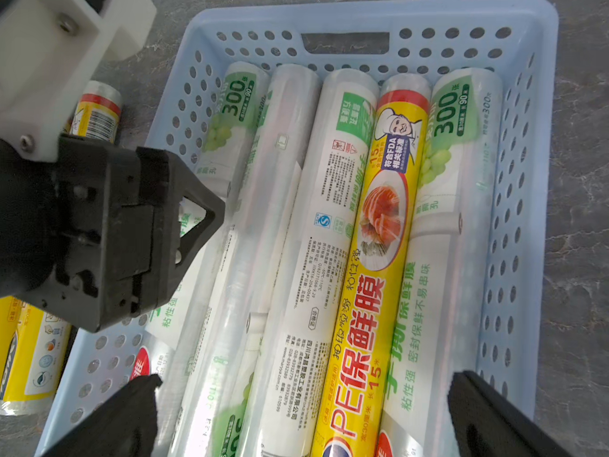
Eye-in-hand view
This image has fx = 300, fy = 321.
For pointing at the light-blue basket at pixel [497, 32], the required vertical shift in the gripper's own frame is up.
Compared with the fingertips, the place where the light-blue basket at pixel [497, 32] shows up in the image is higher.
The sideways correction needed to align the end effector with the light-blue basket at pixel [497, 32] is 12.5cm right.
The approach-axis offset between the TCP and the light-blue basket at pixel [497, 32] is 16.4cm.
